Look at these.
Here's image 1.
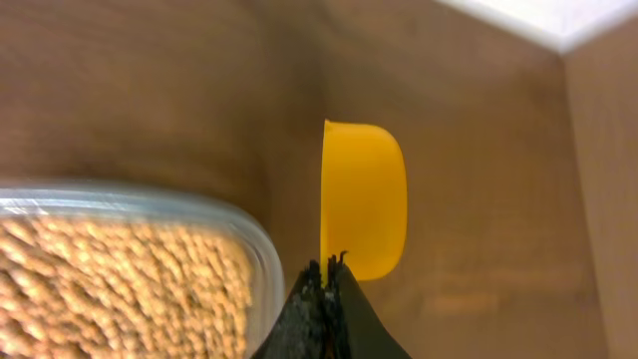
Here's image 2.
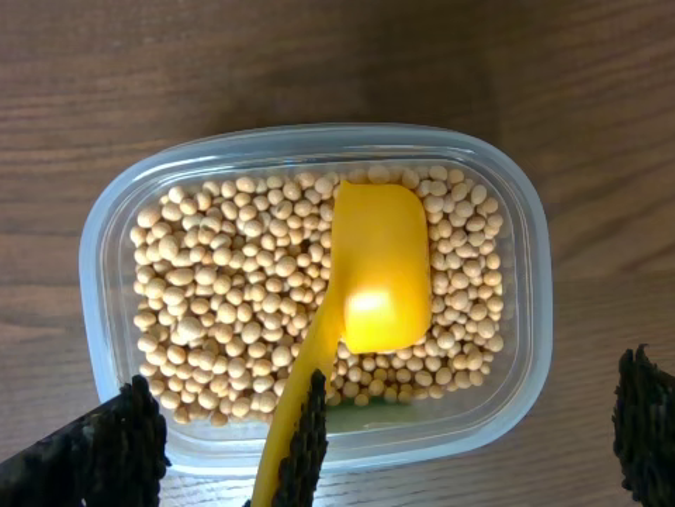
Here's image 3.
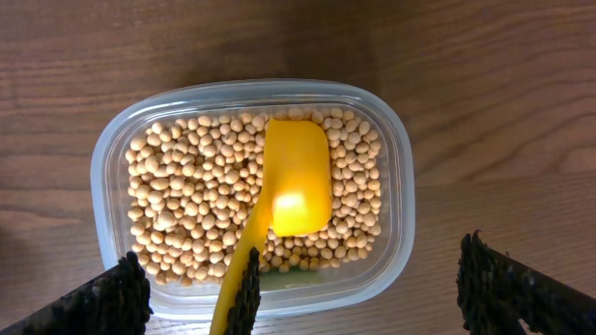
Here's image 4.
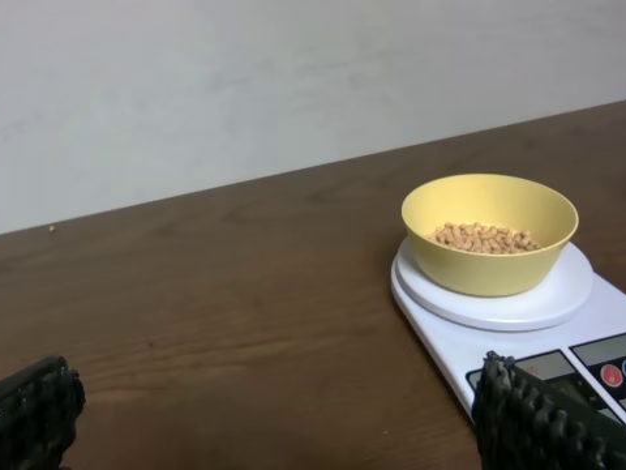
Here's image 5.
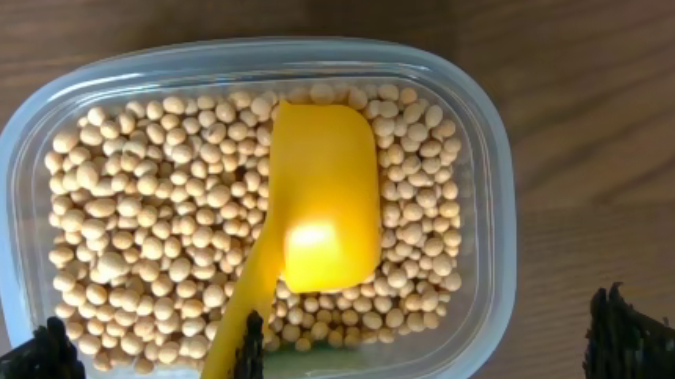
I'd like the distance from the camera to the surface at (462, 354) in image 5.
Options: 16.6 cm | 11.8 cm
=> 16.6 cm
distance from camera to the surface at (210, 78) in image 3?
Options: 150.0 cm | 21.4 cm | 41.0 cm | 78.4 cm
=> 21.4 cm
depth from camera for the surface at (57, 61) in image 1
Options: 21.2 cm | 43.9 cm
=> 21.2 cm
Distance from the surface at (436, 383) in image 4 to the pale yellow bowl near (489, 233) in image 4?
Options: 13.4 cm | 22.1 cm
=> 13.4 cm
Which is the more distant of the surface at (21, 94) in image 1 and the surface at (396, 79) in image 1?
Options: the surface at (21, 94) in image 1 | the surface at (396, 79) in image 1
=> the surface at (396, 79) in image 1
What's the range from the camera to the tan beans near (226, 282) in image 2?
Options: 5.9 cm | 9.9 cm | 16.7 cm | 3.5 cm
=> 16.7 cm
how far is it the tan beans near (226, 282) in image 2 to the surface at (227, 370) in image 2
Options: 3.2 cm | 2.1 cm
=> 3.2 cm
